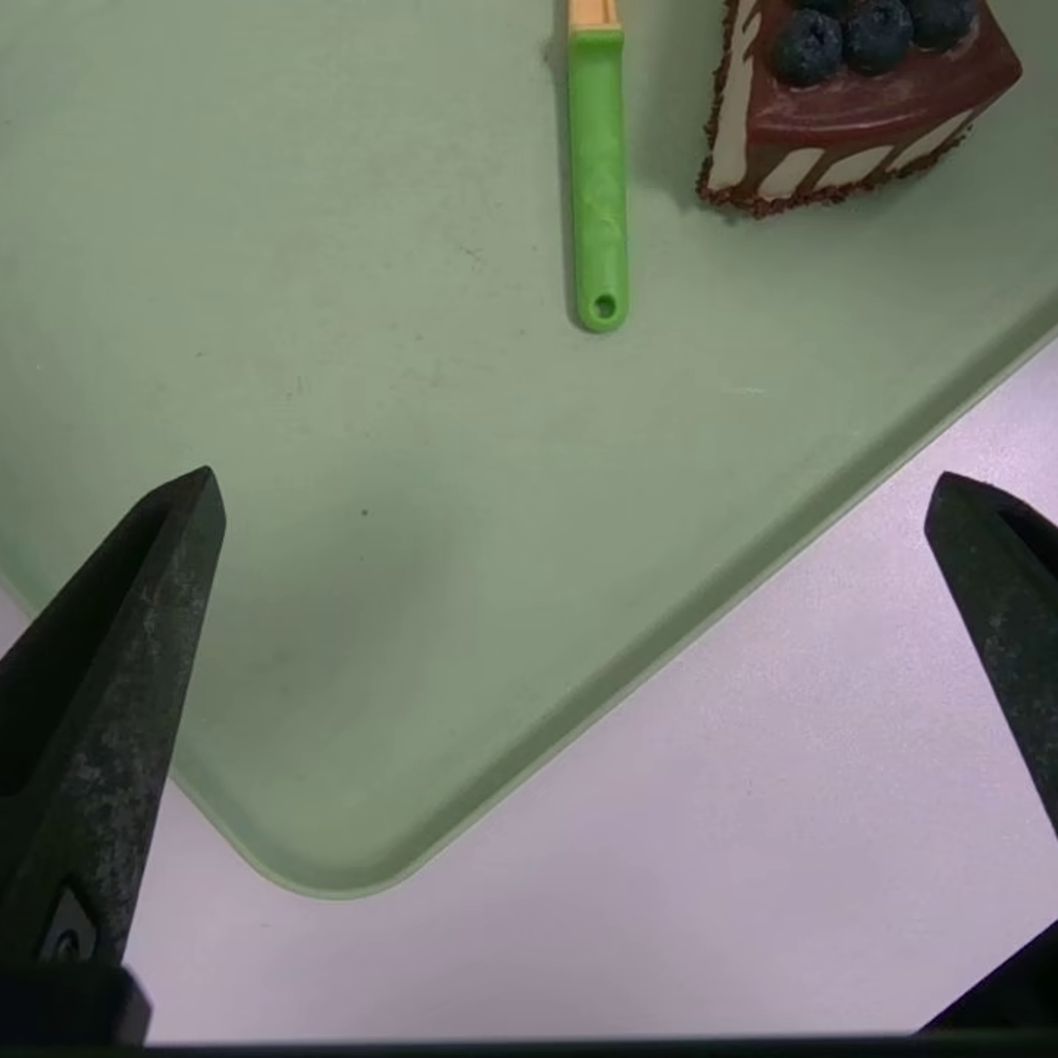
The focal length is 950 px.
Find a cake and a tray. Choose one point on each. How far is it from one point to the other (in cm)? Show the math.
Cake: pixel (855, 78), depth ≈ 22.0 cm
Tray: pixel (150, 232), depth ≈ 26.6 cm
Difference across the image ≈ 18.3 cm
Depth difference = 26.6 − 22.0 = 4.6 cm
Total distance = √(difference across the image² + depth difference²) = √(18.3² + 4.6²) = 18.9 cm
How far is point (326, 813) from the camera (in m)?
0.28
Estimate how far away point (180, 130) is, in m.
0.27
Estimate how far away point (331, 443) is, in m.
0.27
